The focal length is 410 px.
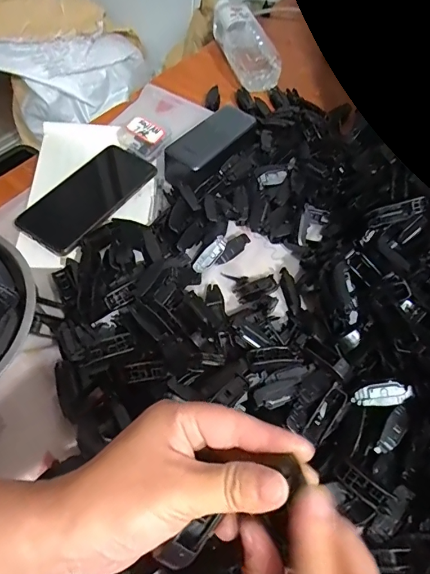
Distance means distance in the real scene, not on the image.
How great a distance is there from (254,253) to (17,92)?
0.903 m

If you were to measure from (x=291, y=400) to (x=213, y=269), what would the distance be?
6.66 inches

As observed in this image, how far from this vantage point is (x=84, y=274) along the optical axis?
409mm

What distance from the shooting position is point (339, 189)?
1.658 feet

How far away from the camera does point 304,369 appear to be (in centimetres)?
37.0

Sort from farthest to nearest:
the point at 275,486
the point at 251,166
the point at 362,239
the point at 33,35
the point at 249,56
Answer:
the point at 33,35 > the point at 249,56 > the point at 251,166 > the point at 362,239 > the point at 275,486

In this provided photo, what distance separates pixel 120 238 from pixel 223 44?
42.1cm

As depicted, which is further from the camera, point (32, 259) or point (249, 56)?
point (249, 56)

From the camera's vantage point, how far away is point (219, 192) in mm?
502

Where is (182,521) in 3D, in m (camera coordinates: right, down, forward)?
(-0.015, 0.107, 0.188)

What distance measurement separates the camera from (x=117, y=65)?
1.043 m

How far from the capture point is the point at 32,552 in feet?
0.619

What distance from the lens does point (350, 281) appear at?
0.395 meters

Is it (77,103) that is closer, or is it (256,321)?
(256,321)

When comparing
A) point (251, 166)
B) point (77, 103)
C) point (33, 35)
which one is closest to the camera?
point (251, 166)

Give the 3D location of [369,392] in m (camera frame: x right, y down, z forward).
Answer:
(0.128, 0.088, 0.345)

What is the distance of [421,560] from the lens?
0.296 m

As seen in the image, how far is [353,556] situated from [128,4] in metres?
1.560

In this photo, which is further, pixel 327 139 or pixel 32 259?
pixel 327 139

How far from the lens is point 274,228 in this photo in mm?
486

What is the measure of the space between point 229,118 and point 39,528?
1.558 ft

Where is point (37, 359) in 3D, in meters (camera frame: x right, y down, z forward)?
(-0.166, 0.068, 0.386)

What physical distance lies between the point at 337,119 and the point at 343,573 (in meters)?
0.532
